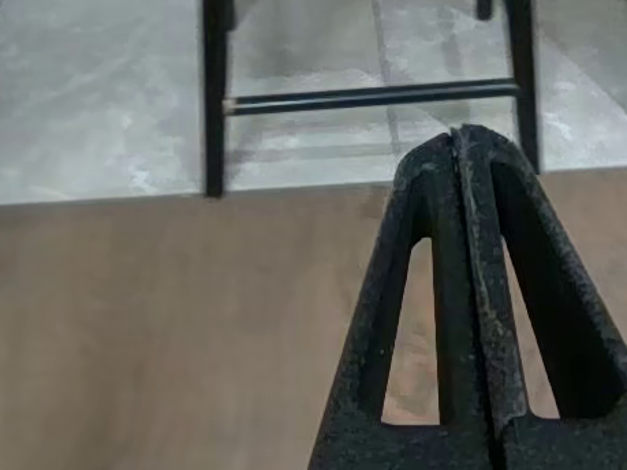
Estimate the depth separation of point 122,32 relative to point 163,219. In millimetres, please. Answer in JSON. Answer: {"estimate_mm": 300}
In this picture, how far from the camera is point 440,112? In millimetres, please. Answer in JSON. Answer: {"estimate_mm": 1210}
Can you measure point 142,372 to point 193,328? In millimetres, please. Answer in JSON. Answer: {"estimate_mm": 72}
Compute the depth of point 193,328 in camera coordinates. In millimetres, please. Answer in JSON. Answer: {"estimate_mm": 986}
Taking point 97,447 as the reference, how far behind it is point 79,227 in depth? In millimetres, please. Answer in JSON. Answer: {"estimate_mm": 211}
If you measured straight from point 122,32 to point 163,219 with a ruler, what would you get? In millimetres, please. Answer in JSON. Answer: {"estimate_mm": 441}
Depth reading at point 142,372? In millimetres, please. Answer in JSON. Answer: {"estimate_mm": 951}
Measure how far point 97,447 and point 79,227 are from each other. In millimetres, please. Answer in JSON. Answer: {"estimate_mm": 312}
